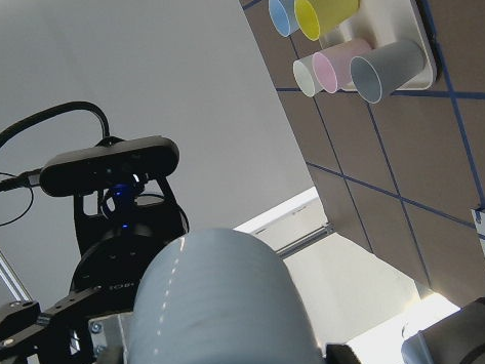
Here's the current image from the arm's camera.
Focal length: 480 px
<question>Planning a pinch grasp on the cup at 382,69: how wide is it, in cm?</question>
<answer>6.3 cm</answer>
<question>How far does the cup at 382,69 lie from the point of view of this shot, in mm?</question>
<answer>680 mm</answer>
